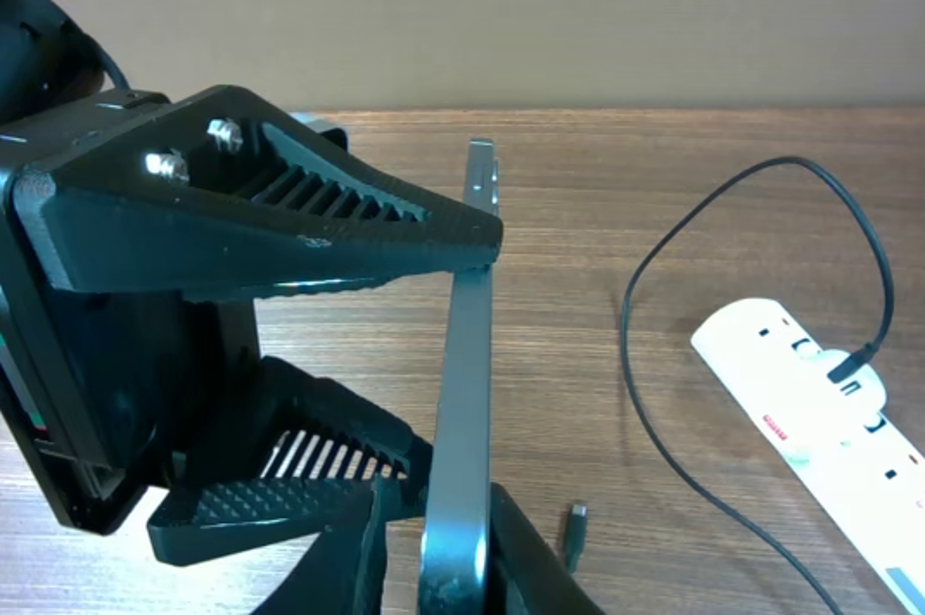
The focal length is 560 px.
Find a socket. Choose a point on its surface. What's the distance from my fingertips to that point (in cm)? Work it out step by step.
Where the fingertips would meet: at (428, 508), depth ≈ 9.5 cm
Socket: at (834, 417), depth ≈ 32.3 cm
Forward = object depth - fingertip depth = 32.3 - 9.5 = 22.8 cm
Right of the fingertips ≈ 23.5 cm
Down from the fingertips ≈ 3.2 cm
Total distance = √(forward² + right² + down²) = √(22.8² + 23.5² + 3.2²) = 32.9 cm
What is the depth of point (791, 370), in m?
0.343
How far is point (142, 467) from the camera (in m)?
0.148
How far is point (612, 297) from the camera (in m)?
0.438
